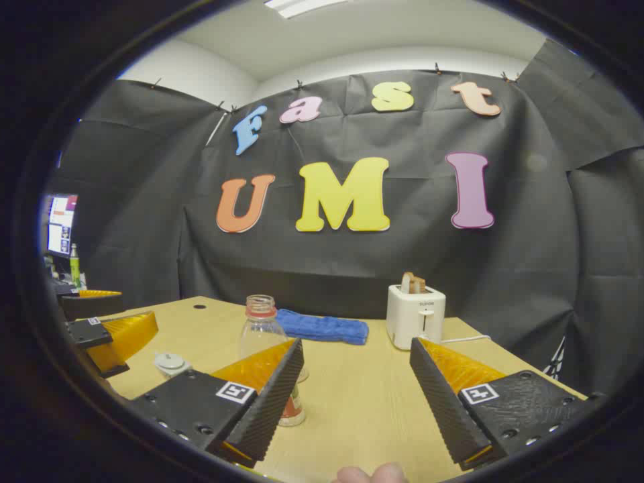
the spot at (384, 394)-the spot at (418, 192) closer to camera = the spot at (384, 394)
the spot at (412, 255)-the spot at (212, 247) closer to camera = the spot at (412, 255)
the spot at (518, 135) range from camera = 48.2 cm
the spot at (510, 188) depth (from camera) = 50.7 cm
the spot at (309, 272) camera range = 79.7 cm
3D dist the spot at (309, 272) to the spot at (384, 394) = 56.5 cm
